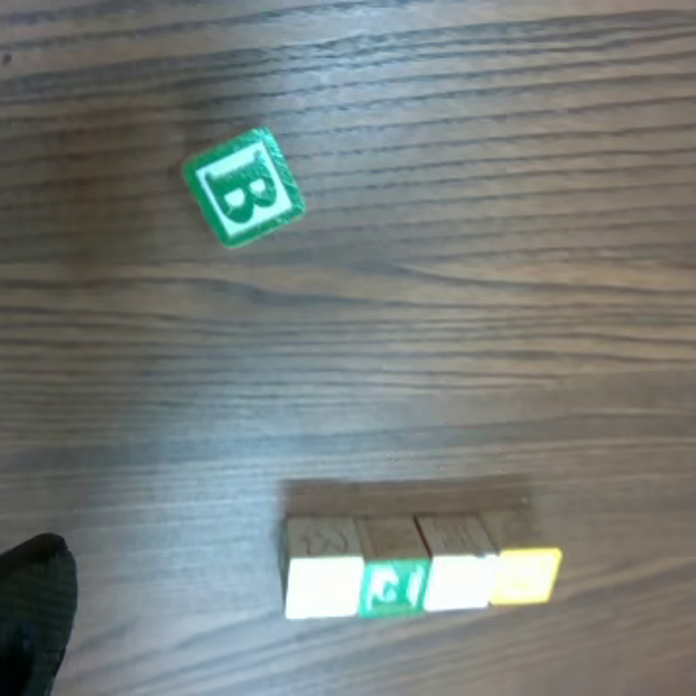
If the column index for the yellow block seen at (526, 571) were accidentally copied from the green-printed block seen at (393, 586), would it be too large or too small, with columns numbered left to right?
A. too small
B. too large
A.

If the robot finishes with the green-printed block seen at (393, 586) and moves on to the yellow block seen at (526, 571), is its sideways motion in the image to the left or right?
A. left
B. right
B.

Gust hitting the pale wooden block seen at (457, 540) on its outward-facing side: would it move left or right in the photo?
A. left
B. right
A.

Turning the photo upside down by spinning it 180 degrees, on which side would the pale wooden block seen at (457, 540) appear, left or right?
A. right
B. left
B.

